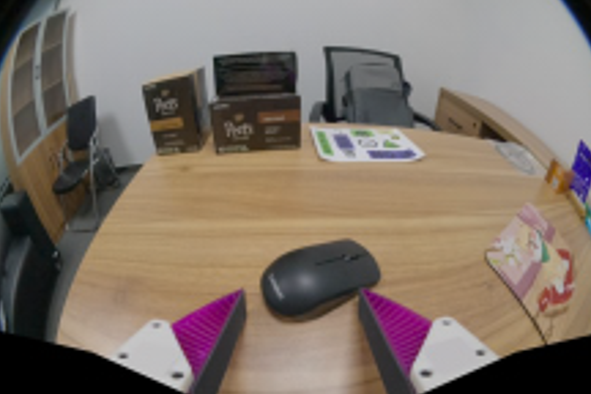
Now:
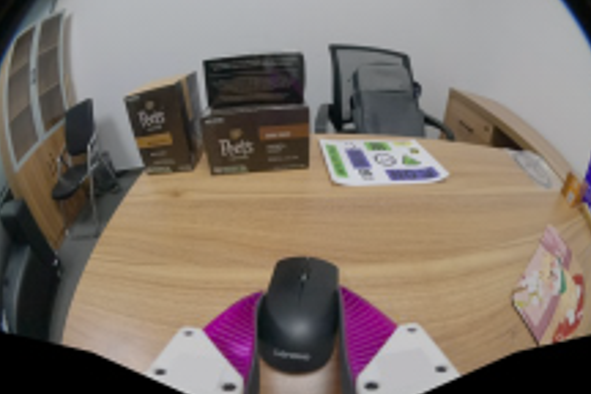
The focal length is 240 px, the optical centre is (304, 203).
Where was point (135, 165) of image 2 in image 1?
[134, 162]
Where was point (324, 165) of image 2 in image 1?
[313, 146]
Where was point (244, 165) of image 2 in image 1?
[245, 145]
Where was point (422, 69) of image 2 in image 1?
[416, 73]
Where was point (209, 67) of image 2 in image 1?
[217, 62]
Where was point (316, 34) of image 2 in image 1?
[310, 36]
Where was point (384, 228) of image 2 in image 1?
[363, 192]
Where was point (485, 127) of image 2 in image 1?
[473, 123]
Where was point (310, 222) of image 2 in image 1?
[300, 187]
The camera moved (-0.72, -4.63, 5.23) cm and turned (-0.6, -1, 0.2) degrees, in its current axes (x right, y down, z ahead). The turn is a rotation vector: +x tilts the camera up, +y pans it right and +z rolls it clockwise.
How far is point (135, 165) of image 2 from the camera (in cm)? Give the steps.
Match in image 1: (134, 162)
Lens distortion: too large to triangulate
Depth by eye ≈ 161.5 cm
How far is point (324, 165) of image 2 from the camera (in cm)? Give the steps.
Match in image 1: (313, 146)
Lens distortion: small
With the camera's turn undone = (313, 146) rotated by (0.6, 1, -0.2) degrees = (317, 143)
Shift in y = 143 - 165 = -22 px
Pixels from centre = 143 - 203 = -60 px
Depth = (focal length · move down - pixels from centre · move ahead) / shift = (240 · (-4.63) - (-60) · 5.23) / (-22) = (-1111.2 - (-313.8)) / (-22) = -797.4 / (-22) = 36.2 cm
